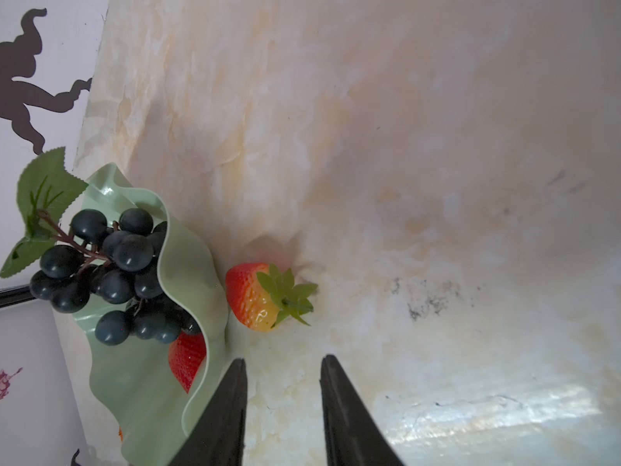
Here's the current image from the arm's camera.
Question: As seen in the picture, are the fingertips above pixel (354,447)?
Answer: yes

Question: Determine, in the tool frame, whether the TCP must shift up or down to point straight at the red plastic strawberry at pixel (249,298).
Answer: down

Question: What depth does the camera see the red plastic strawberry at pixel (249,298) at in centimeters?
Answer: 15.6 cm

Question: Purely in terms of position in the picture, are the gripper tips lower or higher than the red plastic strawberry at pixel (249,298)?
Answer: lower

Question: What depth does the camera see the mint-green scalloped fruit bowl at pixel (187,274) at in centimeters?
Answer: 16.5 cm

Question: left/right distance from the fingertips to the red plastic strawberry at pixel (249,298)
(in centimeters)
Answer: left 1.9 cm

